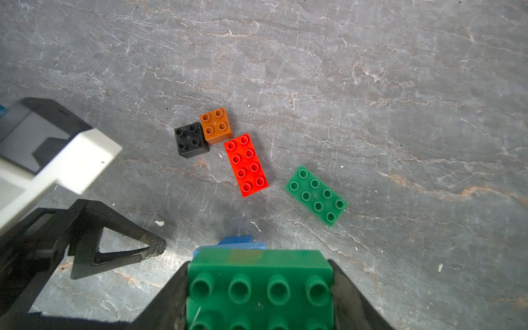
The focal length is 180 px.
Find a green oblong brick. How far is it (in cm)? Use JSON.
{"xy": [260, 285], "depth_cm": 8.0}
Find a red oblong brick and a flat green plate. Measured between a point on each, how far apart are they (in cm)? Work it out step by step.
Red oblong brick: pixel (246, 165), depth ≈ 21.1 cm
Flat green plate: pixel (315, 196), depth ≈ 20.1 cm
Difference across the image ≈ 8.2 cm
Depth difference = 21.1 - 20.1 = 1.0 cm
Distance = √(difference across the image² + depth difference²) = √(8.2² + 1.0²) = 8.3 cm
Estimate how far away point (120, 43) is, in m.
0.267
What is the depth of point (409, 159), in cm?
22.3
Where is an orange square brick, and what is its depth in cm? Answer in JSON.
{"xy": [216, 125], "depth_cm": 22.0}
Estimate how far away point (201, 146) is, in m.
0.217
